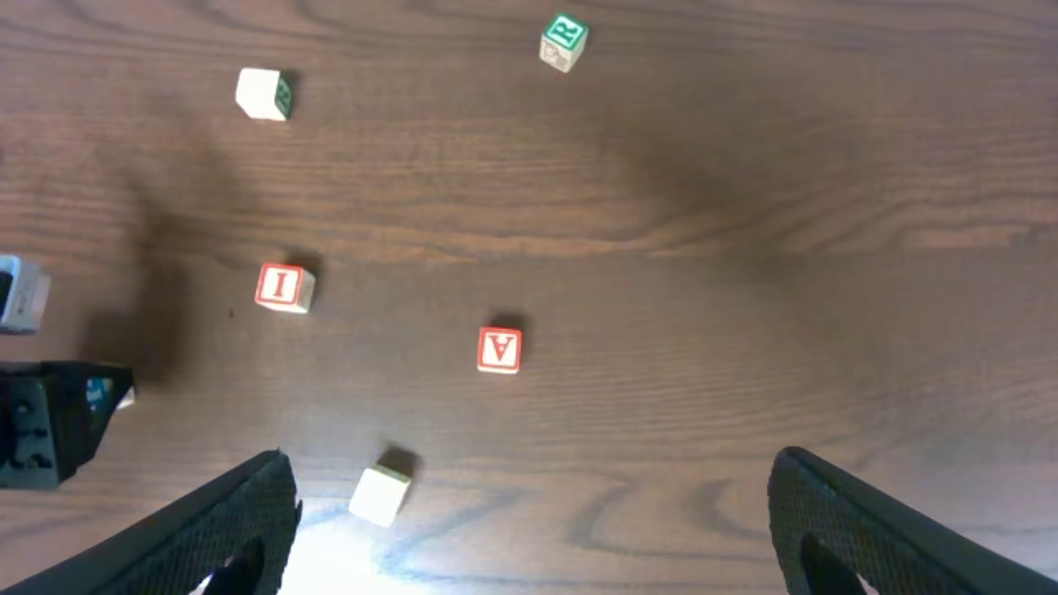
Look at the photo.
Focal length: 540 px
Need depth of the white block at <381, 493> from the camera.
Approx. 37.1 cm.
how wide would u say the white block at <381, 493> is
Approx. 3.2 cm.
